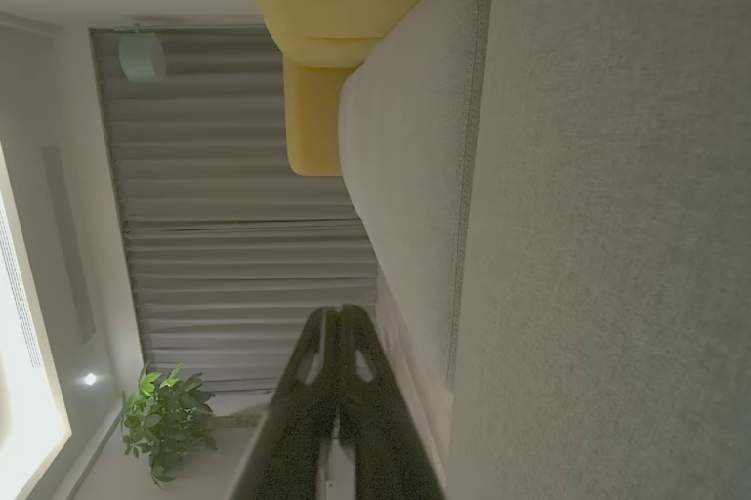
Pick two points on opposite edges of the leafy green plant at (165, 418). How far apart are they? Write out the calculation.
Real span ≈ 77.2 cm
Endpoints: (163, 373), (170, 481)
Span in pixels = √((170 - 163)² + (481 - 373)²) = 108 px
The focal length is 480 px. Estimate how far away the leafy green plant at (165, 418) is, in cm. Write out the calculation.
Distance from the camera = focal length · real span / span in pixels = 480 · 77.2 / 108 = 343.1 cm
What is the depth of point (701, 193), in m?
0.147
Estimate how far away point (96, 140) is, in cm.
355.7
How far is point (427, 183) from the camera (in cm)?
61.6
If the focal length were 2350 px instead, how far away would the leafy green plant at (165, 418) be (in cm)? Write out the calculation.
Distance from the camera = focal length · real span / span in pixels = 2350 · 77.2 / 108 = 1679.8 cm
